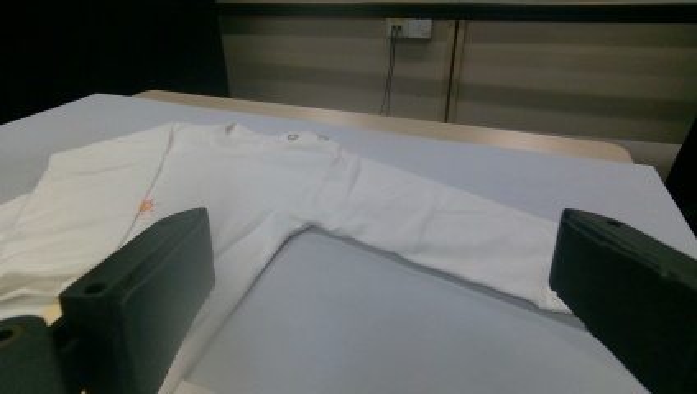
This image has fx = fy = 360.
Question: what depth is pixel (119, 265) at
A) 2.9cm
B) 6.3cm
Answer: B

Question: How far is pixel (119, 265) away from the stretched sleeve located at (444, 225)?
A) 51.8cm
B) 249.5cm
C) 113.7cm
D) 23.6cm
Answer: D

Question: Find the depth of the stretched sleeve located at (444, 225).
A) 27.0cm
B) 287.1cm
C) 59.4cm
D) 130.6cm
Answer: A

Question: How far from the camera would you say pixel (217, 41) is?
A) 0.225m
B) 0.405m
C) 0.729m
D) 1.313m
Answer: D

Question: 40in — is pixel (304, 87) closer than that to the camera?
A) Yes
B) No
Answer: B

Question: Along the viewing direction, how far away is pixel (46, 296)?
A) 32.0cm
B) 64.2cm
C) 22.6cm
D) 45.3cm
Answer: C

